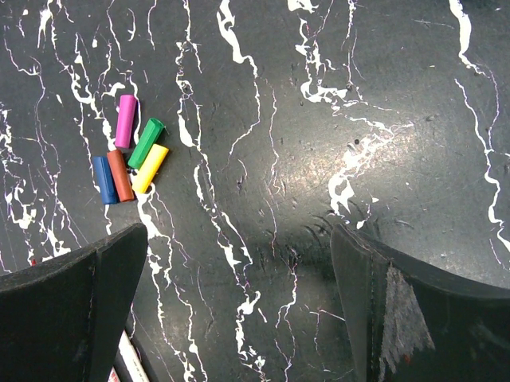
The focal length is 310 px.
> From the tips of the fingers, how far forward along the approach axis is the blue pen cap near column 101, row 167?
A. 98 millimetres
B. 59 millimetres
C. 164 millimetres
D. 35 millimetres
A. 98 millimetres
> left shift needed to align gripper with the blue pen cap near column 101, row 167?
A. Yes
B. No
A. Yes
